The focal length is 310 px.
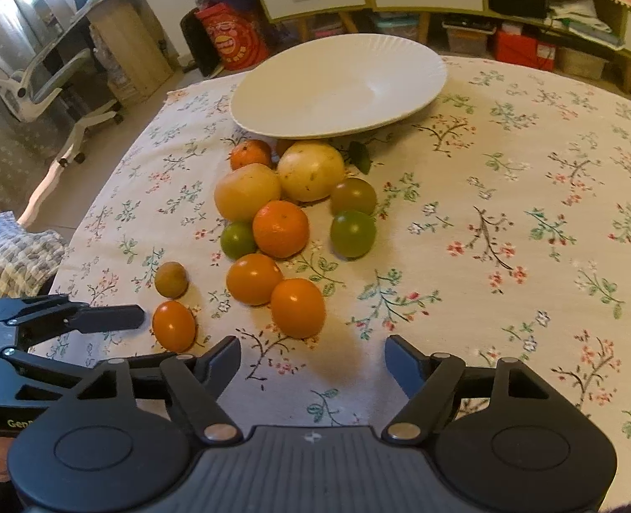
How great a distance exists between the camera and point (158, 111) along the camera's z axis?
124.5 cm

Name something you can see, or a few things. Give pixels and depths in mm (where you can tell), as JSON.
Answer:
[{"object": "plate", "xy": [339, 96], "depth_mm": 292}, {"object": "office chair", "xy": [50, 85]}]

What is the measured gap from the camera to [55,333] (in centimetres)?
14.8

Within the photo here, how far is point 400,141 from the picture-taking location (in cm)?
23.7

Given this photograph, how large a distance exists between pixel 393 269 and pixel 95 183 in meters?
1.416

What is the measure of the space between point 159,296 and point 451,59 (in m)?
0.402

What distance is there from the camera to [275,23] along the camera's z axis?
91.5 centimetres

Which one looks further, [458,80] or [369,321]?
[458,80]

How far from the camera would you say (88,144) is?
55.78 inches

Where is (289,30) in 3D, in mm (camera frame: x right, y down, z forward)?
(-94, -866, 957)

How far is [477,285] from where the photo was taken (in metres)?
0.164

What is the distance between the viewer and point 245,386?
0.175m

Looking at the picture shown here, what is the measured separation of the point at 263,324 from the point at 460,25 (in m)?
1.104

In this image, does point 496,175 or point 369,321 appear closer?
point 369,321

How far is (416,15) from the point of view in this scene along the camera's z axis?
2.596ft

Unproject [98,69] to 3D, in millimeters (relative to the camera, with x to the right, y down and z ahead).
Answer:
(-1210, -1073, 1189)

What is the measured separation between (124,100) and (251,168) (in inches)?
72.61

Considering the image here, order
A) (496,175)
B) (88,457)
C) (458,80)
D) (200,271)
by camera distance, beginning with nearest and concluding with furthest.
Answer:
(88,457) < (496,175) < (200,271) < (458,80)
